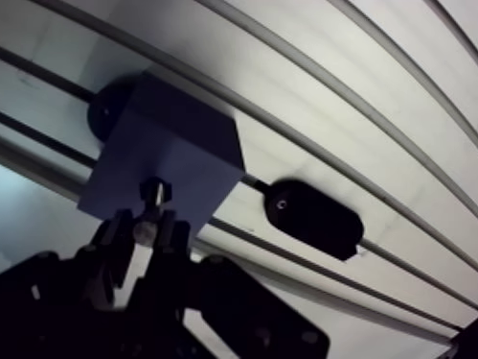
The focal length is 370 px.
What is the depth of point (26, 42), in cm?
21.8
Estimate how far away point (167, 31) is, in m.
0.223
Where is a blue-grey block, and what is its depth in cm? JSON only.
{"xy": [172, 141], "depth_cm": 19.2}
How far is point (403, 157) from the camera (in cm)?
28.2
